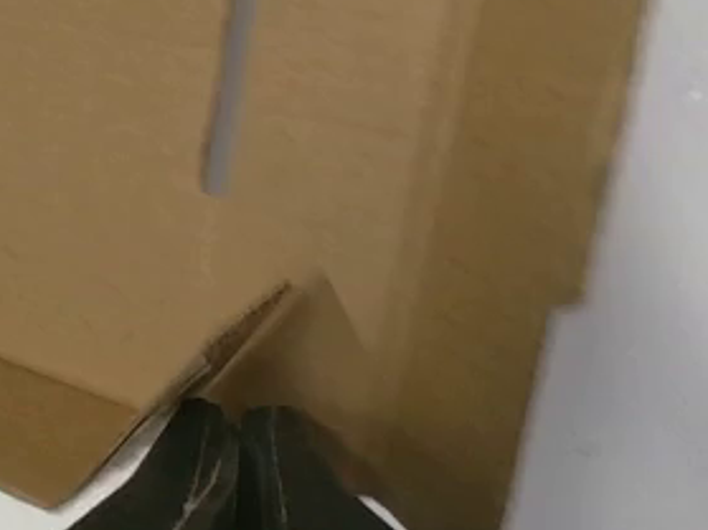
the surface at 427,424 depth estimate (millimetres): 144
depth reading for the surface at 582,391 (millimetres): 209
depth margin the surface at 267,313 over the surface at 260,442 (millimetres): 44
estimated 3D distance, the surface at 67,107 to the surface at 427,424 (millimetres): 90
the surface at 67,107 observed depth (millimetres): 181
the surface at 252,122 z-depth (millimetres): 164
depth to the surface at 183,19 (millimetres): 170
